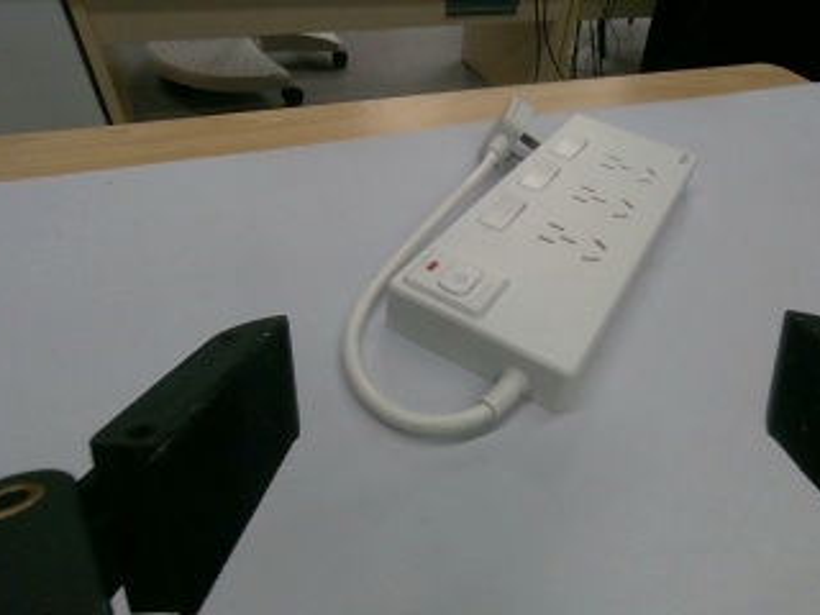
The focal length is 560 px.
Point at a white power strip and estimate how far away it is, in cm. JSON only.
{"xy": [506, 293], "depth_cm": 23.6}
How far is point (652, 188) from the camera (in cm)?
31.3
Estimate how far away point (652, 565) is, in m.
0.185
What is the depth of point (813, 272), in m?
0.316
